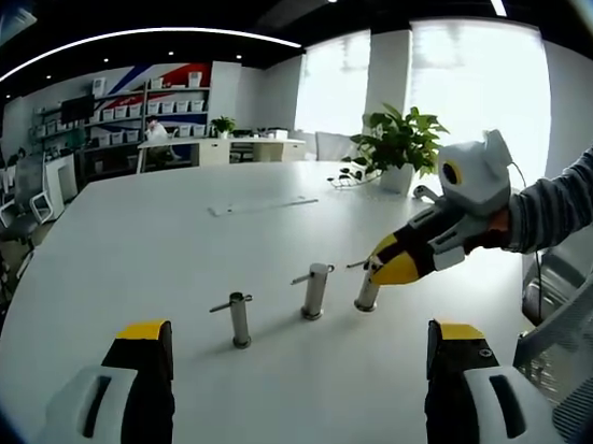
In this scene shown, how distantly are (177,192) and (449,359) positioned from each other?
69.2 cm

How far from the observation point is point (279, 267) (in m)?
0.329

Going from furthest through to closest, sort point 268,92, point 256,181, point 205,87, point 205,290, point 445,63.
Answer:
point 268,92 > point 205,87 > point 445,63 > point 256,181 > point 205,290

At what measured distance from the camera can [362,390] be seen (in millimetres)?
156

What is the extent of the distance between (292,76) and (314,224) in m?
4.841

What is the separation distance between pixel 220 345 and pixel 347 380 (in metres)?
0.126

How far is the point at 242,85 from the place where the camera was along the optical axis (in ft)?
15.751

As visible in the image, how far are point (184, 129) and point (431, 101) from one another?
4666 millimetres

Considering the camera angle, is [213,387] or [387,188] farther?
[387,188]

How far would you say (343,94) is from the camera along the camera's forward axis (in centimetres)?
321.5

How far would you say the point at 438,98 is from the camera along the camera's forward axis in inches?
76.60

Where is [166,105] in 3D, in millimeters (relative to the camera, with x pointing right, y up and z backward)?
(-2818, 2534, -3890)

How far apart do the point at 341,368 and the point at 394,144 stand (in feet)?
2.603

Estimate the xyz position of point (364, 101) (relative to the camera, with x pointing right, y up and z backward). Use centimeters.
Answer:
(99.9, 177.2, -291.5)

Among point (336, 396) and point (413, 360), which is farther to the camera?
point (413, 360)

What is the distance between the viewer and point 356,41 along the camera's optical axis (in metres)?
2.719

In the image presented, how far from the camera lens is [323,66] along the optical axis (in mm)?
3459

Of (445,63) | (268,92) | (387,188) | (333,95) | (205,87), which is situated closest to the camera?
(387,188)

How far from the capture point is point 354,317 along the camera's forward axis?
0.246m

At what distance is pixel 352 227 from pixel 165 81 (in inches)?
223.99

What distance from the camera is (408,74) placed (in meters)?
2.110

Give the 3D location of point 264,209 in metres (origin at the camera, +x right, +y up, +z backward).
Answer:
(-0.077, 0.031, -0.540)
